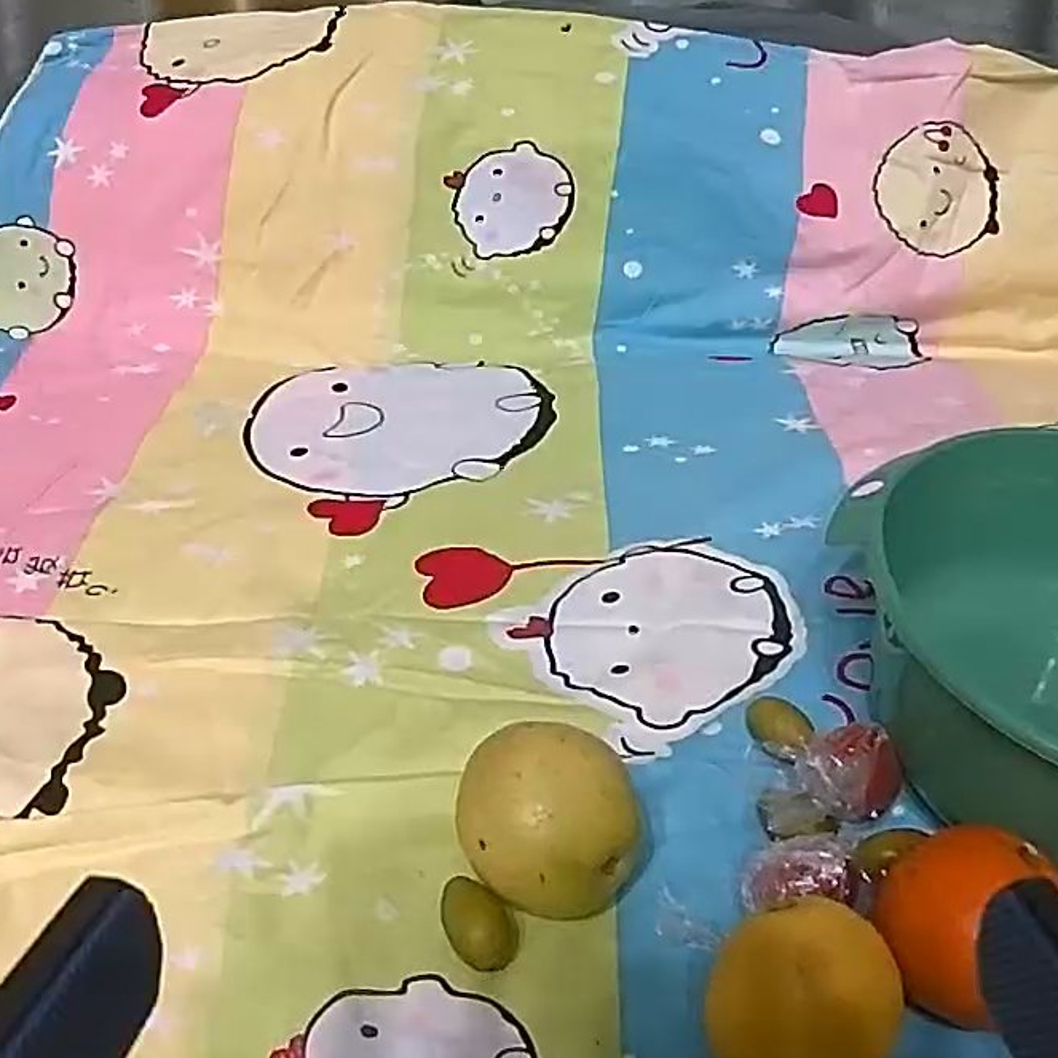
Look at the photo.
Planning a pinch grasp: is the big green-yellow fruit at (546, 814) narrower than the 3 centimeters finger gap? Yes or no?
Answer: no
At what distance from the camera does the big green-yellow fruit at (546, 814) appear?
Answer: 27.0 centimeters
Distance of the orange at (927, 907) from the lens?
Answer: 23.9 centimeters
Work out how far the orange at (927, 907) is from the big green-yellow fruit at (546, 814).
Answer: 10.8 centimeters
